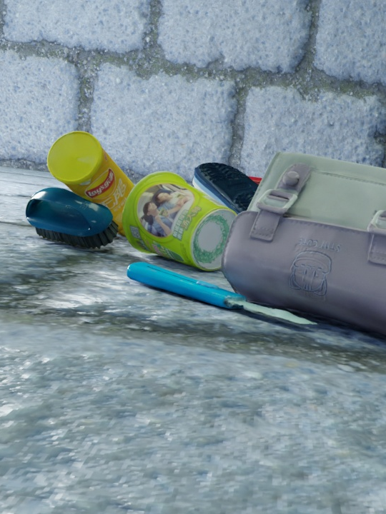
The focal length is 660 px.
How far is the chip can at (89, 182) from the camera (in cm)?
91.1
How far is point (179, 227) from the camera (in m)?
0.758
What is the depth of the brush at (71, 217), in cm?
84.7
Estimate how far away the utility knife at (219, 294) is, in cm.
61.1
